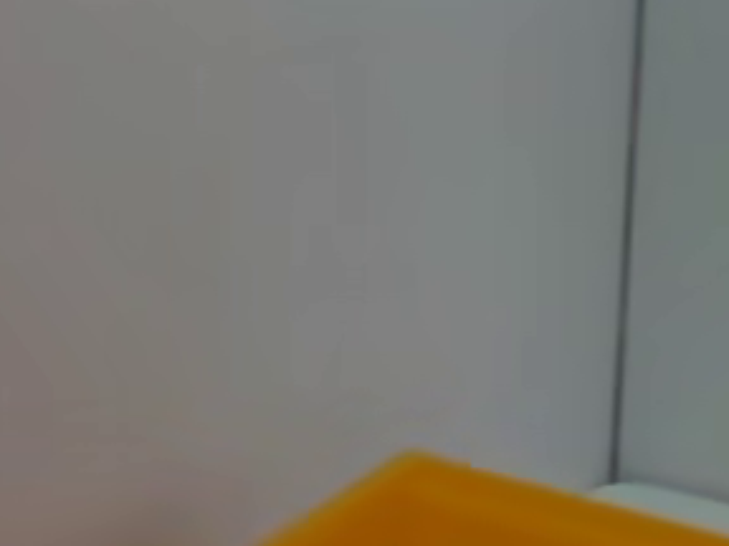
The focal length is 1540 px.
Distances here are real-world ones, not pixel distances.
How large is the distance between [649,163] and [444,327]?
0.152 metres

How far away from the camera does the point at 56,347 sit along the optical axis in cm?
42.8

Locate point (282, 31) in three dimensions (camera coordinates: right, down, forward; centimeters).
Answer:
(-2.5, -7.5, 47.6)

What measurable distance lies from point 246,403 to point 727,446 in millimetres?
284

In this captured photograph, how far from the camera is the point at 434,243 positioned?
567mm

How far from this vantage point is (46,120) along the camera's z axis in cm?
40.8

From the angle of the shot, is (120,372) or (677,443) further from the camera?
(677,443)

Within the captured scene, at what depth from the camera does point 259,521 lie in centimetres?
51.5

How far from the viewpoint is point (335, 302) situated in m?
0.525

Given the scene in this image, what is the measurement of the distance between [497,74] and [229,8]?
0.504 feet

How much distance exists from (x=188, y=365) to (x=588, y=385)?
27.1 centimetres

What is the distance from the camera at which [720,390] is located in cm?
68.8

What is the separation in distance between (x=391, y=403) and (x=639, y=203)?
0.184 m

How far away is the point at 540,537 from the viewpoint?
1.405 ft

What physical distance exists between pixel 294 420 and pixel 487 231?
0.401 ft

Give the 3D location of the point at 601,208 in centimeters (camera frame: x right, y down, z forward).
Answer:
(10.4, -2.8, 67.0)

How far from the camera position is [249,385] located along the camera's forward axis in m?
0.496

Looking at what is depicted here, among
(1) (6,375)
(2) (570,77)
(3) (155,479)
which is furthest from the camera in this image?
(2) (570,77)

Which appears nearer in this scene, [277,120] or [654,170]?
[277,120]

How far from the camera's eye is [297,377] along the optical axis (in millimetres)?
516

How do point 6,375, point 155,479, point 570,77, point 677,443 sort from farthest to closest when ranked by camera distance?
point 677,443 → point 570,77 → point 155,479 → point 6,375

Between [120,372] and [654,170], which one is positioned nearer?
[120,372]

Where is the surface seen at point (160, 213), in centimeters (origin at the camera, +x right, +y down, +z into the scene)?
(-5.9, -1.7, 44.9)
